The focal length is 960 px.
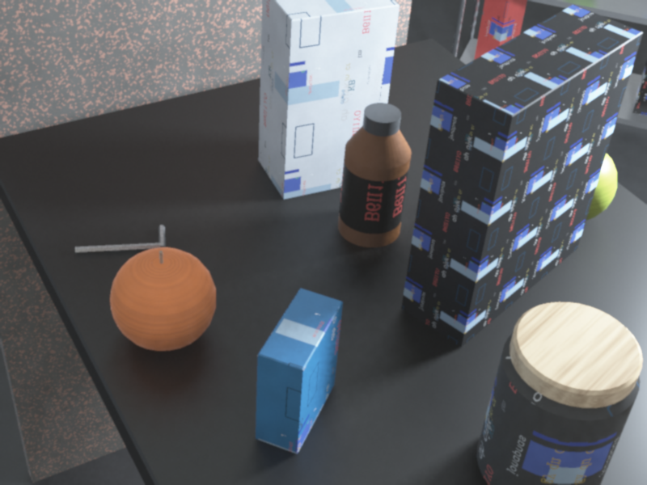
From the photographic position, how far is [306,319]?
0.63 meters

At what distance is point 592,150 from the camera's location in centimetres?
74.4

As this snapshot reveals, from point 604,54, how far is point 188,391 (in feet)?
1.24

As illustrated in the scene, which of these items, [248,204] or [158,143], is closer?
[248,204]

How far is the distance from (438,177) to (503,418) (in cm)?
17.6

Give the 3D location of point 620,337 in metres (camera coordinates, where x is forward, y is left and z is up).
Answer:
(0.582, -0.181, -0.058)

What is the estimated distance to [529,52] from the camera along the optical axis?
667mm

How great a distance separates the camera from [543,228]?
2.444ft

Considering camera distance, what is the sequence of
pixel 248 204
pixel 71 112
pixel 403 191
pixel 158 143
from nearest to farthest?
pixel 403 191, pixel 248 204, pixel 158 143, pixel 71 112

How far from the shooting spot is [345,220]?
817mm

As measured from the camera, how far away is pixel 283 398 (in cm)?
61.9

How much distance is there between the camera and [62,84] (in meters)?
0.99

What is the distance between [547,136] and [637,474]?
0.786 ft

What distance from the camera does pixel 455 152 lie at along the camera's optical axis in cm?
64.9

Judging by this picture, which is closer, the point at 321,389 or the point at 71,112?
the point at 321,389

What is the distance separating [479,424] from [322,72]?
0.32 m

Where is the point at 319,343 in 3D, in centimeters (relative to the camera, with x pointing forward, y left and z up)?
(61.6, 0.2, -6.5)

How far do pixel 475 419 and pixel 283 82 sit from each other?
1.044 ft

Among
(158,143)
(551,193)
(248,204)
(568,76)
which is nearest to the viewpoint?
(568,76)

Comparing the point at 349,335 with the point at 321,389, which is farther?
the point at 349,335

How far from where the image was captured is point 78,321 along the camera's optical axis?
732mm

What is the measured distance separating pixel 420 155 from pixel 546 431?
0.42 meters

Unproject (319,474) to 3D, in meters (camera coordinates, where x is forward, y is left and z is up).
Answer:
(0.637, 0.002, -0.155)
